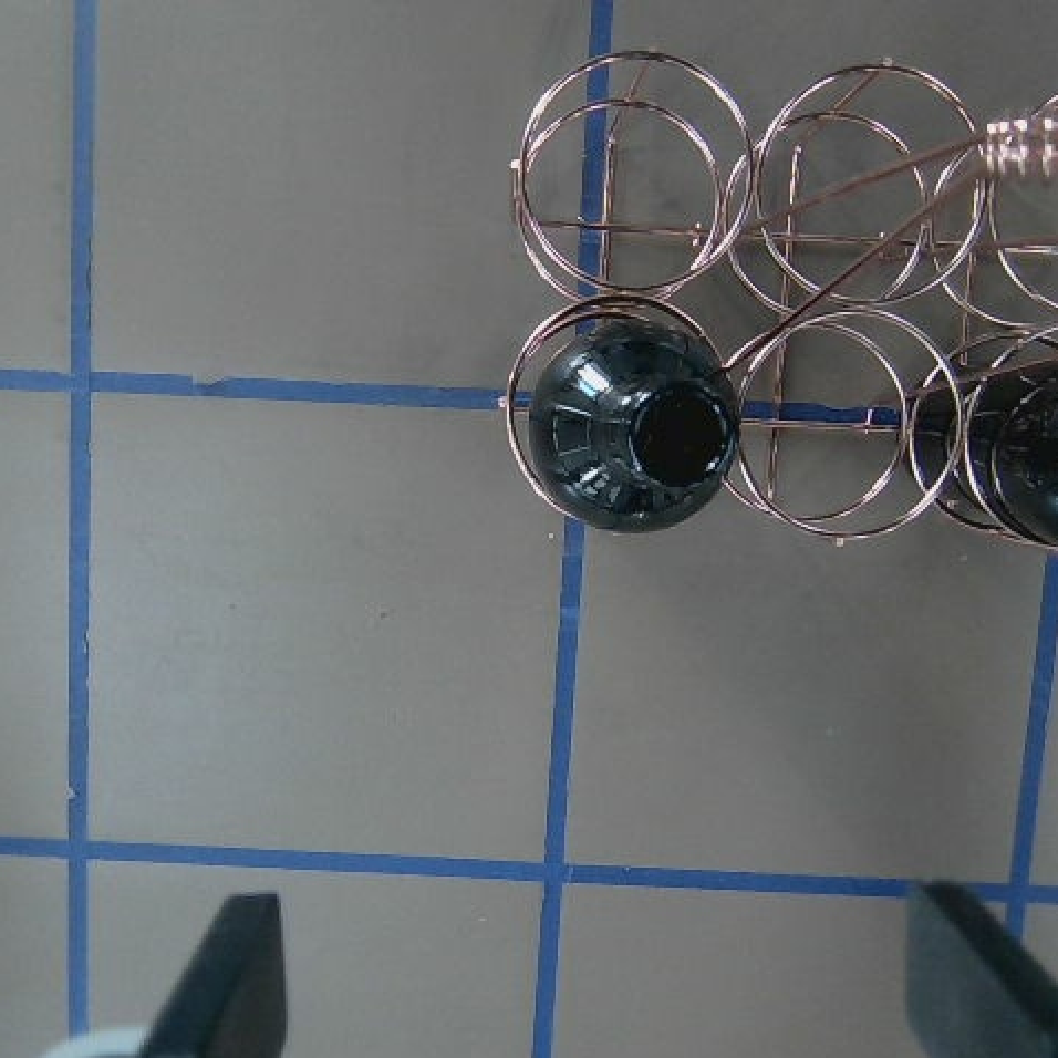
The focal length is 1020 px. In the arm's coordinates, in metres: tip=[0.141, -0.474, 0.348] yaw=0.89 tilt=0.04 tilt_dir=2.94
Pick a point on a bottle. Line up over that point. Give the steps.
Bottle: pixel (631, 421)
Going straight down, the gripper lands at: (550, 605)
Offset right in the picture ≈ 0.016 m
Offset up in the picture ≈ 0.080 m
Picture right, in the arm's axes = (cos(yaw), sin(yaw)) = (cos(0.89), sin(0.89)) = (0.629, 0.777)
Picture up, in the arm's axes = (-sin(yaw), cos(yaw)) = (-0.777, 0.629)
Move = offset right × picture right + offset up × picture up = 0.016 × (0.629, 0.777) + 0.080 × (-0.777, 0.629) = (-0.052, 0.063) m
New position = tip + move = (0.141, -0.474) + (-0.052, 0.063) = (0.089, -0.411) m
Length of the move = √((-0.052)² + 0.063²) = 0.082 m
Lined up already (within 0.02 m)? 0.082 ≥ 0.02, so no
